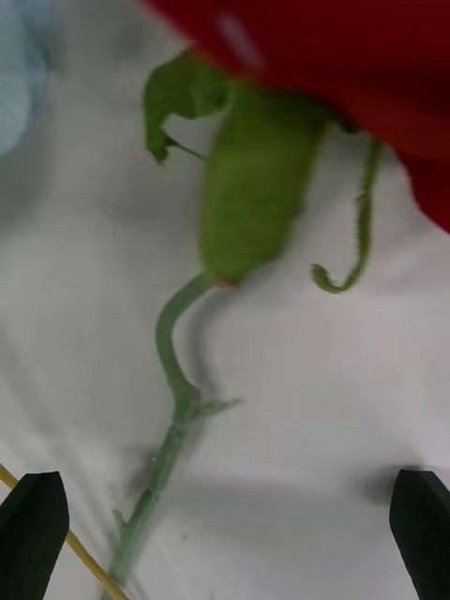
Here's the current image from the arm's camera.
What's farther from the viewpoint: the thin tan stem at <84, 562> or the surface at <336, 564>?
I'd go with the thin tan stem at <84, 562>.
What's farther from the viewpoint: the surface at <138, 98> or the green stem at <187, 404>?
I'd go with the green stem at <187, 404>.
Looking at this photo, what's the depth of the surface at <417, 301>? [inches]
Roughly 3.3 in from the viewpoint.
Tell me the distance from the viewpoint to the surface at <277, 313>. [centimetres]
Its depth is about 9.3 cm.
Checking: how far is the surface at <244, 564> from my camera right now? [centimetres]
I'd say 12.6 cm.
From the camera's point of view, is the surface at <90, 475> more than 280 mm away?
No
